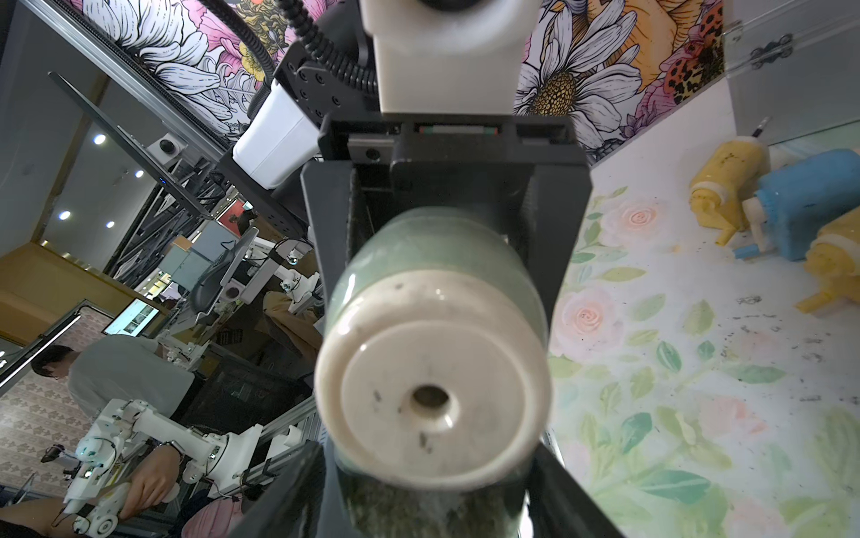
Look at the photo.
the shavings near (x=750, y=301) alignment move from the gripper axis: Right: 34.8 cm; down: 7.2 cm.
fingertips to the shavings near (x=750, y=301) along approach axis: 21.8 cm.
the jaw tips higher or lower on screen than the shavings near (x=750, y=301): Lower.
